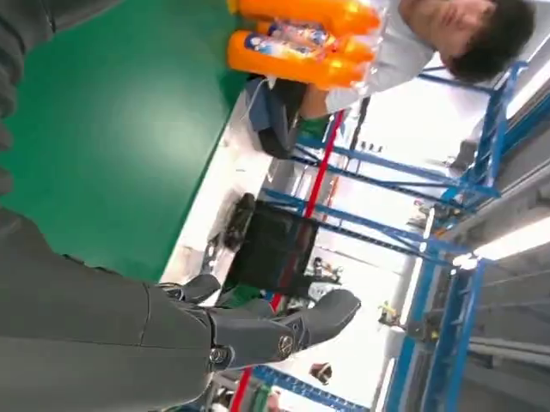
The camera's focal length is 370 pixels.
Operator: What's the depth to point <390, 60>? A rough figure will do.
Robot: 111 centimeters
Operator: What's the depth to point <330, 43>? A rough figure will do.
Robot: 80 centimeters
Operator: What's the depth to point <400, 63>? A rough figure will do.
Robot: 112 centimeters
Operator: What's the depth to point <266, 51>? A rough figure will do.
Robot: 73 centimeters
